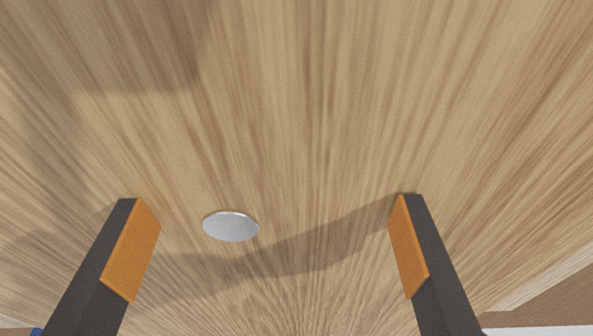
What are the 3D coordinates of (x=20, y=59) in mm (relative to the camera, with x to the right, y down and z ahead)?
(-70, -27, 71)

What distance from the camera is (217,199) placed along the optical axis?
11.6 centimetres

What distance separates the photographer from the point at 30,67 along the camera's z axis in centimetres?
7.3

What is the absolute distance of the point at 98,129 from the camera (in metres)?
0.088

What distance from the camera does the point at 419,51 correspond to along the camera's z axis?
0.072 m

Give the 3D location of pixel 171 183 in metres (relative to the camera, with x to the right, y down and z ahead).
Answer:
(-0.048, 0.006, 0.108)

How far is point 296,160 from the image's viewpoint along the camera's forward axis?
10.0 cm

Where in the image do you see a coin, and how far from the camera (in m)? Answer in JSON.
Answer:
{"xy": [230, 225], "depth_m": 0.127}

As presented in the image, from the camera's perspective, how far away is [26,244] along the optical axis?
141 mm

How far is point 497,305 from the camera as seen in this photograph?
0.756ft

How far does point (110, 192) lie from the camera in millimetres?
112
